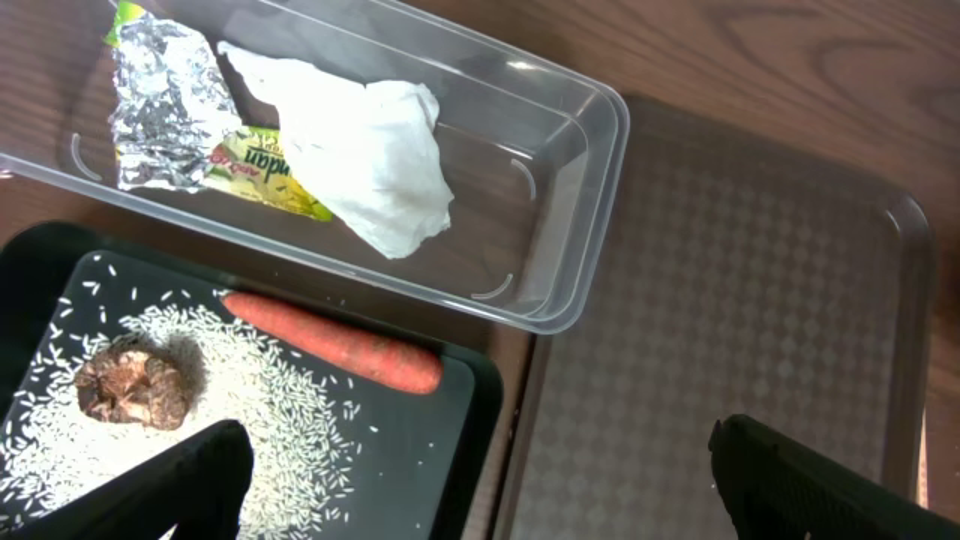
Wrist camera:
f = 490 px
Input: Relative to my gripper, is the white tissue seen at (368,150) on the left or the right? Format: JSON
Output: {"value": "left"}
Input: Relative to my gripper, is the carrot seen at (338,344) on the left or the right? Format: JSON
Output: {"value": "left"}
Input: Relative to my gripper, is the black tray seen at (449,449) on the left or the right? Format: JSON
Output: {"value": "left"}
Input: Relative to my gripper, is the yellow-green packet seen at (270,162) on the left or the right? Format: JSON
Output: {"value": "left"}
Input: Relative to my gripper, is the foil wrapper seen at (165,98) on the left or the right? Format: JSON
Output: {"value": "left"}
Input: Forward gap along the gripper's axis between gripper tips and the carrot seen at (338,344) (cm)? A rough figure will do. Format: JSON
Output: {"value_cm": 16}
